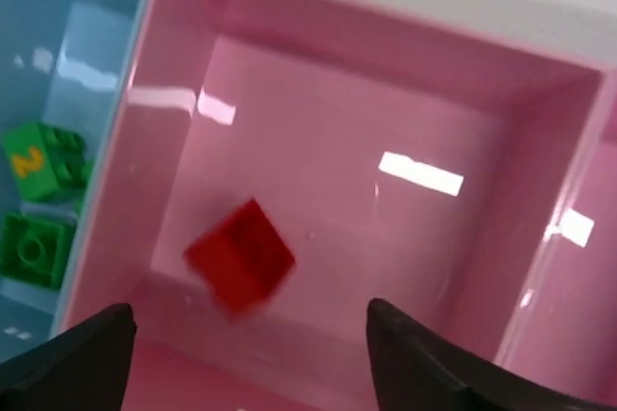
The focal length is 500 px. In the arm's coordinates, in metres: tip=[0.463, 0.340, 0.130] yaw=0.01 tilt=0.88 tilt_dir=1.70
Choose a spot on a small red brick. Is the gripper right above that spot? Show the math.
Small red brick: pixel (243, 256)
Spot straight below the gripper: (283, 286)
Gap right in the image ≈ -0.015 m
Gap up in the image ≈ 0.014 m
Image right, in the arm's axes = (cos(yaw), sin(yaw)) = (cos(0.01), sin(0.01)) = (1.000, 0.010)
Image up, in the arm's axes = (-sin(yaw), cos(yaw)) = (-0.010, 1.000)
Move = gap right * image right + gap up * image up = -0.015 * (1.000, 0.010) + 0.014 * (-0.010, 1.000) = (-0.015, 0.014) m
Goal = tip + move = (0.463, 0.340) + (-0.015, 0.014) = (0.448, 0.354) m
Length of the move = sqrt((-0.015)^2 + 0.014^2) = 0.021 m
Lined up (within 0.02 m)? 0.021 >= 0.02, so no
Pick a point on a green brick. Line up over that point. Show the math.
Green brick: pixel (33, 243)
Spot straight below the gripper: (283, 286)
Gap right in the image ≈ -0.117 m
Gap up in the image ≈ 0.021 m
Image right, in the arm's axes = (cos(yaw), sin(yaw)) = (cos(0.01), sin(0.01)) = (1.000, 0.010)
Image up, in the arm's axes = (-sin(yaw), cos(yaw)) = (-0.010, 1.000)
Move = gap right * image right + gap up * image up = -0.117 * (1.000, 0.010) + 0.021 * (-0.010, 1.000) = (-0.117, 0.020) m
Goal = tip + move = (0.463, 0.340) + (-0.117, 0.020) = (0.346, 0.360) m
Length of the move = sqrt((-0.117)^2 + 0.020^2) = 0.119 m
Lined up before moving (within 0.02 m)? 0.119 >= 0.02, so no
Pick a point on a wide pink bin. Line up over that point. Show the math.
Wide pink bin: pixel (405, 146)
Spot straight below the gripper: (283, 286)
Gap right in the image ≈ 0.057 m
Gap up in the image ≈ 0.062 m
Image right, in the arm's axes = (cos(yaw), sin(yaw)) = (cos(0.01), sin(0.01)) = (1.000, 0.010)
Image up, in the arm's axes = (-sin(yaw), cos(yaw)) = (-0.010, 1.000)
Move = gap right * image right + gap up * image up = 0.057 * (1.000, 0.010) + 0.062 * (-0.010, 1.000) = (0.056, 0.063) m
Goal = tip + move = (0.463, 0.340) + (0.056, 0.063) = (0.519, 0.403) m
Length of the move = sqrt(0.056^2 + 0.063^2) = 0.084 m
Lined up before moving (within 0.02 m)? 0.084 >= 0.02, so no
